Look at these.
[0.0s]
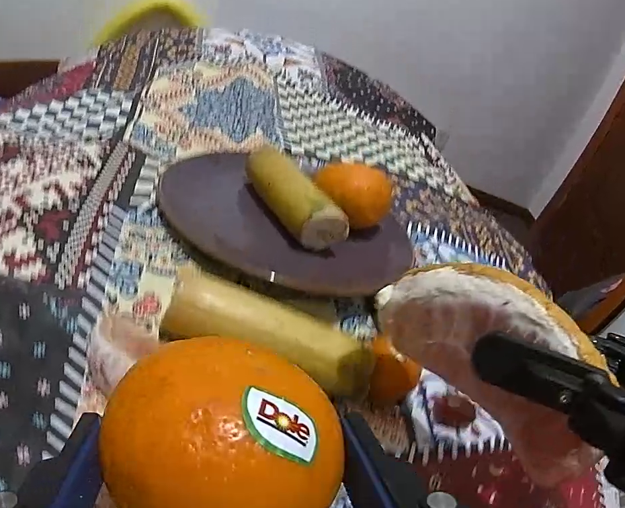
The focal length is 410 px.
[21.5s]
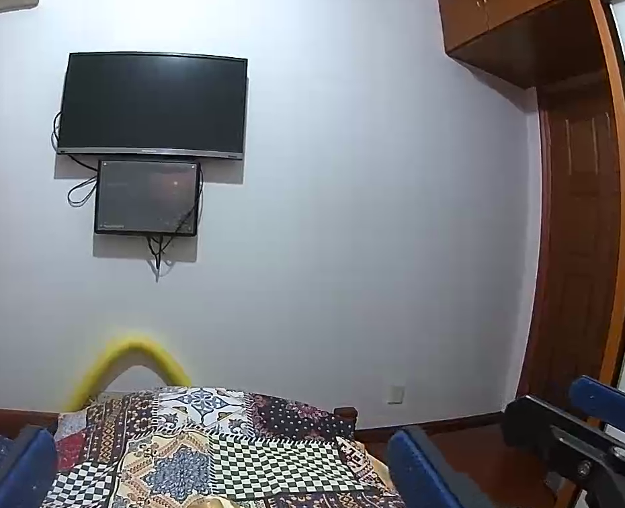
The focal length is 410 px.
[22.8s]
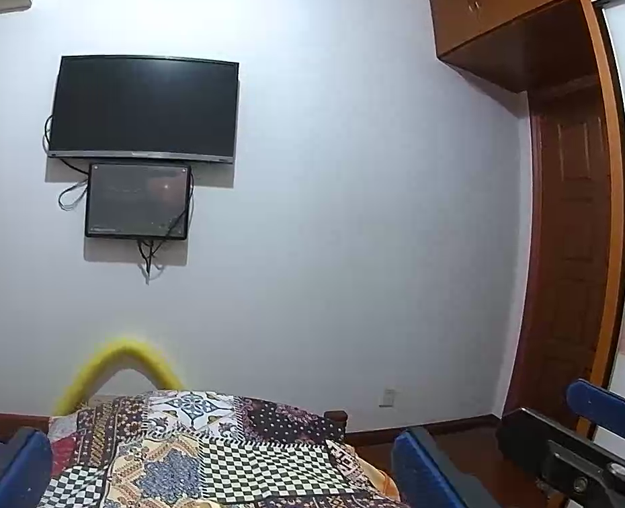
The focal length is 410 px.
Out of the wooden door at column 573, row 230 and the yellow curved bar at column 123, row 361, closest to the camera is the yellow curved bar.
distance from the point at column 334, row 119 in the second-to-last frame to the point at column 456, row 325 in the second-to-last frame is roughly 119.1 centimetres
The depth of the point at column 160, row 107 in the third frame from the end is 42.6 centimetres.
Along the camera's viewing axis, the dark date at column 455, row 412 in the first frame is 22.0 centimetres out.
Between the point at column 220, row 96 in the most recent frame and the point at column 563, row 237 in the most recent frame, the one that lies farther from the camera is the point at column 563, row 237 in the most recent frame.
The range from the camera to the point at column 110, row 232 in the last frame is 140.3 centimetres.
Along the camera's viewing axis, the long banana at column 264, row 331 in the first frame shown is 19.2 centimetres out.
